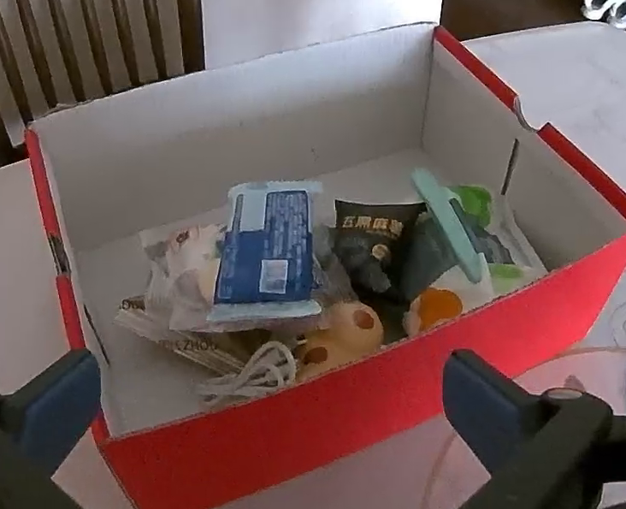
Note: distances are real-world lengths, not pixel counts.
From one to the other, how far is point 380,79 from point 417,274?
0.489 ft

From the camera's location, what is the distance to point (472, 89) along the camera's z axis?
400 millimetres

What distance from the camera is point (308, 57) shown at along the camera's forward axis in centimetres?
38.9

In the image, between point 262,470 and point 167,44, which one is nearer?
point 262,470

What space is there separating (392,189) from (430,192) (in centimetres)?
9.3

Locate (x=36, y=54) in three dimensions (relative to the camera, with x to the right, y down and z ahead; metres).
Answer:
(-0.454, -0.325, 0.947)

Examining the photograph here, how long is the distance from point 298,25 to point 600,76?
0.82m

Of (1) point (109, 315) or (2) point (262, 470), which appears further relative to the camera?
(1) point (109, 315)

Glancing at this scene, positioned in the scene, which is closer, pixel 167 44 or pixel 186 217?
pixel 186 217

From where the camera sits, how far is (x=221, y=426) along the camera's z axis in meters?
0.23

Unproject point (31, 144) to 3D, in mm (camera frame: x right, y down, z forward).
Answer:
(-155, -60, 326)

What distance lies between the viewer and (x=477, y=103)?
400mm

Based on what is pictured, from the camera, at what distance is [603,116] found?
0.53 m

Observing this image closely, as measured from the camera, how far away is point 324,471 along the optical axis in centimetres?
32.3

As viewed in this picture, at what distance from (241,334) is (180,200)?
136mm

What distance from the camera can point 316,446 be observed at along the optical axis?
11.61 inches

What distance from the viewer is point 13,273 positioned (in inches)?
15.83

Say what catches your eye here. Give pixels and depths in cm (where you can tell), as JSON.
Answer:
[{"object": "box", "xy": [365, 423], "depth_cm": 29.9}, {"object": "black pouch", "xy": [378, 239], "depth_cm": 35.0}, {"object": "mint-green strip", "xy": [451, 222], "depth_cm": 35.2}, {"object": "chair", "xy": [74, 4], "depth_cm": 96.2}, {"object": "blue-and-white packet", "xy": [267, 257], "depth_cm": 29.8}, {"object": "white cord", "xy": [254, 376]}]
